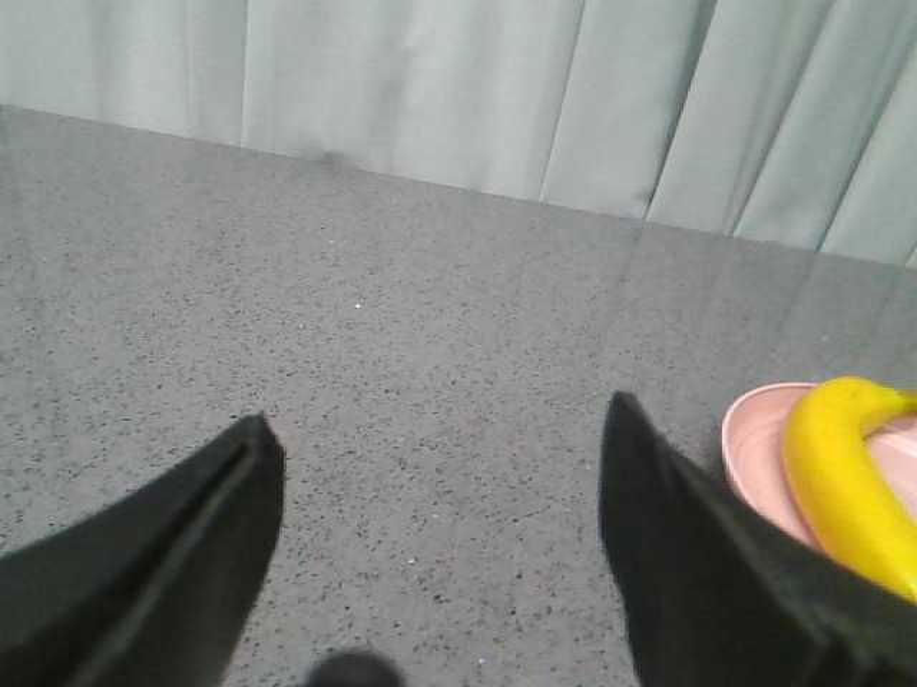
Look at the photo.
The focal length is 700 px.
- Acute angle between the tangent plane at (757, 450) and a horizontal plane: 18 deg
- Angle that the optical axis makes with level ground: 32 deg
